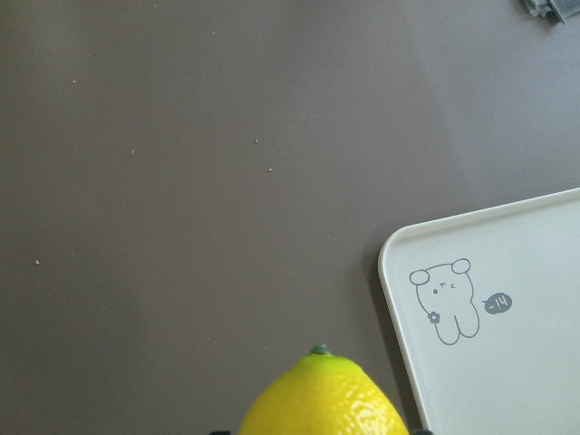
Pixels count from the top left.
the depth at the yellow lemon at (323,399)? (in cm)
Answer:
13.4 centimeters
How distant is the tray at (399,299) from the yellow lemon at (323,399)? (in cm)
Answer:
21.3 centimeters
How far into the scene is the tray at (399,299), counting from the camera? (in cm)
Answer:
33.3 centimeters
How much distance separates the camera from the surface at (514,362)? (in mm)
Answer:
346 millimeters
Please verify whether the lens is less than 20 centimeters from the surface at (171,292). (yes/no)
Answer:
no
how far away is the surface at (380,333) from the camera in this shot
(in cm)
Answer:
32.4 centimeters
